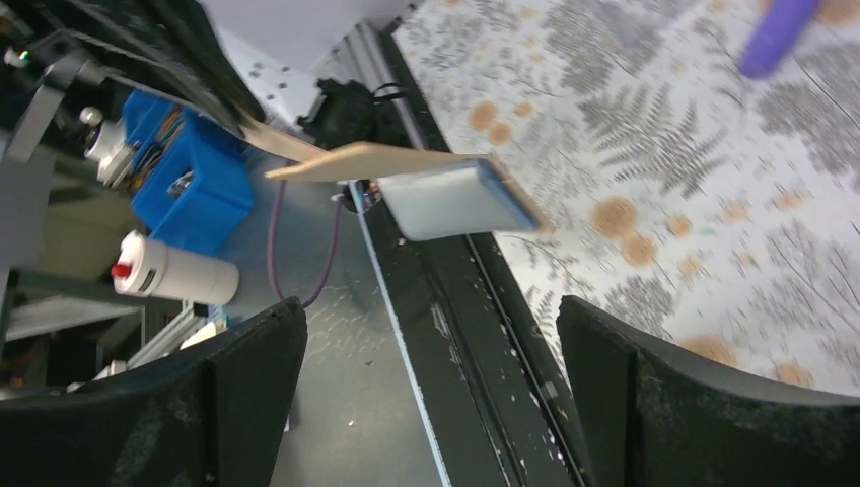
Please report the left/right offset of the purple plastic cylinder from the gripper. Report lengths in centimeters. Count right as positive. +27.0
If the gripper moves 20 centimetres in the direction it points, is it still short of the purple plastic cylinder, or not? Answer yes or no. yes
